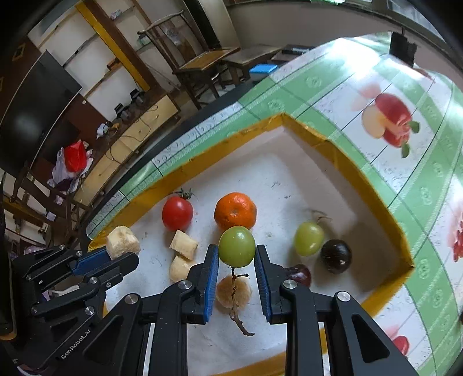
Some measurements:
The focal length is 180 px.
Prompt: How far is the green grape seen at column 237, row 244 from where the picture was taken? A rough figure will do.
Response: Close to 0.11 m.

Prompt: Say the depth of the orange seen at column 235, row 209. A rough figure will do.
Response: 0.14 m from the camera.

